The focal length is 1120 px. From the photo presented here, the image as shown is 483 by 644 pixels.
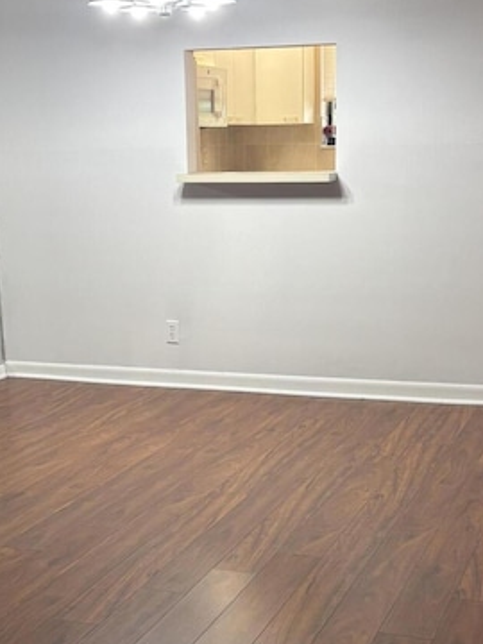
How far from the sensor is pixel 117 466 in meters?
4.79

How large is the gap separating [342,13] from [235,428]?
2.17 metres

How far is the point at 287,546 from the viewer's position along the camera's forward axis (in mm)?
3752

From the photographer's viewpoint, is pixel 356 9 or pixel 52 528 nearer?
pixel 52 528

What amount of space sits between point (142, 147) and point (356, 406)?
1.85 metres

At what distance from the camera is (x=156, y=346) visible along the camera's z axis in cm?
642

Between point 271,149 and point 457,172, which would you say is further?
point 271,149

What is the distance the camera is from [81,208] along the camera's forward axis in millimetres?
6443

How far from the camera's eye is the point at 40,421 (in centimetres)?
562

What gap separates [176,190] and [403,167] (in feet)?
4.12

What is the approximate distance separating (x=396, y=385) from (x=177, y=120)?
185 cm

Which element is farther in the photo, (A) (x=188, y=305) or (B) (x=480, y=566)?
(A) (x=188, y=305)

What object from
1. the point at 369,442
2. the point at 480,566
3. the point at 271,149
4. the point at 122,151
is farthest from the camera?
the point at 271,149

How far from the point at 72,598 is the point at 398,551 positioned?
1098 mm

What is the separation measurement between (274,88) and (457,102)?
93.6 inches

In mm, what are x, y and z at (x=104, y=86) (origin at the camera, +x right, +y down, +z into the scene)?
(-747, -1270, 6292)

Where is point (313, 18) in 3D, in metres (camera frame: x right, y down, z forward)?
(0.37, -1.52, 5.88)

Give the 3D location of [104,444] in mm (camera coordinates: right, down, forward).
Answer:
(-635, 571, 5153)

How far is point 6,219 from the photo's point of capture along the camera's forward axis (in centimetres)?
663

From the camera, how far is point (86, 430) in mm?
5430

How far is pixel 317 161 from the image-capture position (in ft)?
26.3

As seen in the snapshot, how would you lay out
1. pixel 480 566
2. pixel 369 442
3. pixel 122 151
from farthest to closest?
pixel 122 151 → pixel 369 442 → pixel 480 566

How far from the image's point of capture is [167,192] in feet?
20.5
